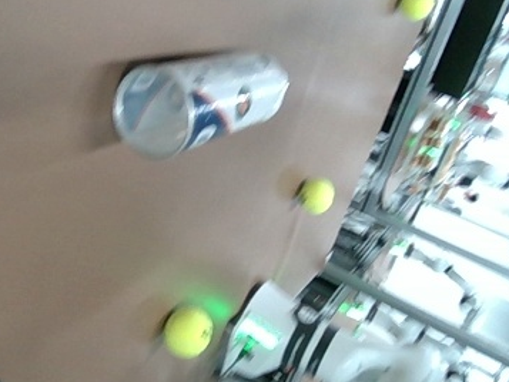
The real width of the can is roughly 2.8 inches.
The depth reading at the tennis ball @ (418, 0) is 44.8 inches.
